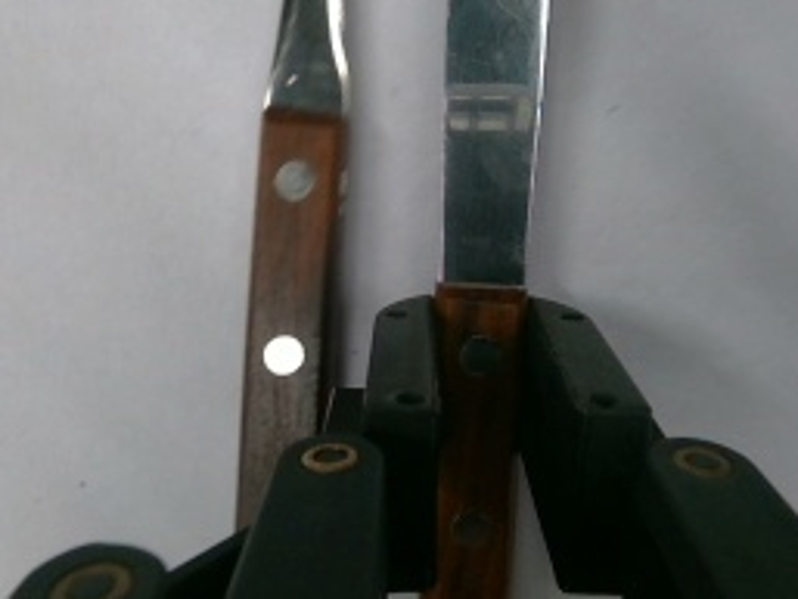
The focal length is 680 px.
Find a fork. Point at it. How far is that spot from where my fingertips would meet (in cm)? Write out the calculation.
Where the fingertips would meet: pixel (462, 340), depth ≈ 11.2 cm
Fork: pixel (287, 287), depth ≈ 10.4 cm
Ahead = object depth − fingertip depth = 10.4 − 11.2 = -0.8 cm
Right of the fingertips ≈ -2.8 cm
Down from the fingertips ≈ -0.9 cm
Total distance = √(ahead² + right² + down²) = √((-0.8)² + (-2.8)² + (-0.9)²) = 3.0 cm
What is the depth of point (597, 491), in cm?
7.0
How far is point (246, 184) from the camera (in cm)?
11.0
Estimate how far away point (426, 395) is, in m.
0.071
